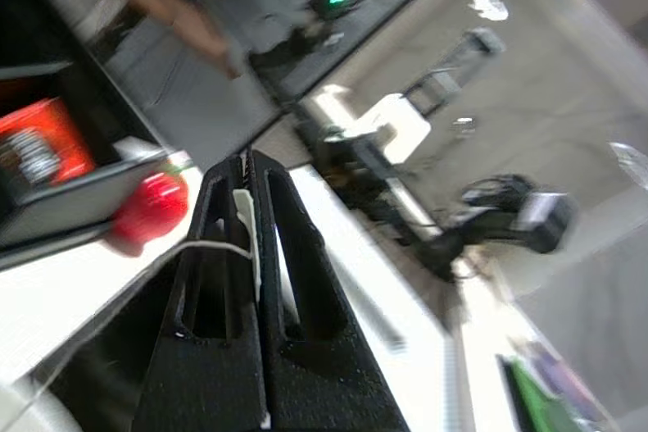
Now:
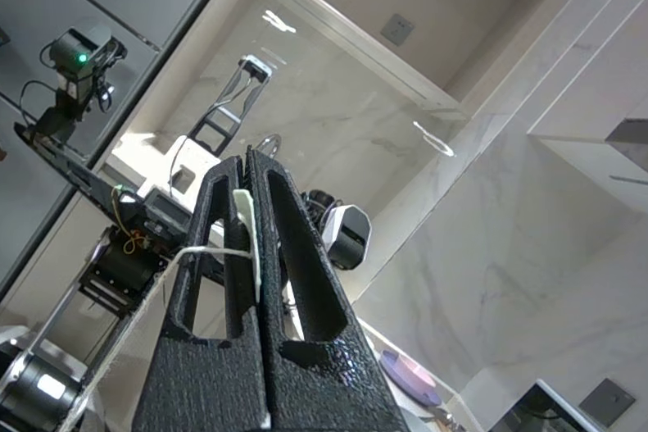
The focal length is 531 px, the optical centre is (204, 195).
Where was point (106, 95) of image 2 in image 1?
[329, 41]
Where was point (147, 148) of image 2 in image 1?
[336, 102]
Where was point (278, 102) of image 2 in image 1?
[485, 85]
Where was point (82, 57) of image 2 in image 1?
[334, 0]
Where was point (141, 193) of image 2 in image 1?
[347, 136]
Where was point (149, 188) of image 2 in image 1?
[356, 135]
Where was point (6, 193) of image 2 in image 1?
[212, 113]
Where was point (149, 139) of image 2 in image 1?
[342, 94]
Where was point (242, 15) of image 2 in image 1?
out of view
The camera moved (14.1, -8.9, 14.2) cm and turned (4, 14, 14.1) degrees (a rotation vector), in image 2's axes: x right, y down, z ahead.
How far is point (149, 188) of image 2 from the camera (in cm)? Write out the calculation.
Match in image 1: (356, 135)
Lens distortion: small
Corrected for the turn = (356, 135) rotated by (-4, -14, -14.1) degrees = (209, 155)
Shift in x = 209 - 149 = 60 px
Pixels from centre = 209 - 204 = 5 px
Depth = (focal length * move right - pixels from centre * move ahead) / shift = (531 * 14.1 - 5 * 14.2) / 60 = (7487.1 - 71) / 60 = 7416.1 / 60 = 123.6 cm
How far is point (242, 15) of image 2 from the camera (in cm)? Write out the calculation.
Match in image 1: out of view, so can't triangulate
Depth by eye ≈ 192.5 cm
